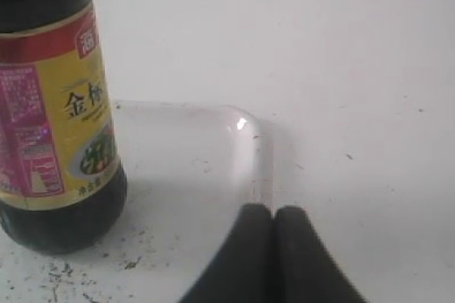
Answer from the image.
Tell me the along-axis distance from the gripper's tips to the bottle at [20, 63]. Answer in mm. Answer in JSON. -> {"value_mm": 120}
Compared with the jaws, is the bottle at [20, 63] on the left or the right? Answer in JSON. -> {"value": "left"}
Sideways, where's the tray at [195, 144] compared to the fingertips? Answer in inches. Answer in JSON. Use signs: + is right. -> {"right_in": -1.9}
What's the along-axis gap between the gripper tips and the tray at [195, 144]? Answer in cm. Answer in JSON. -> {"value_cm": 23.7}
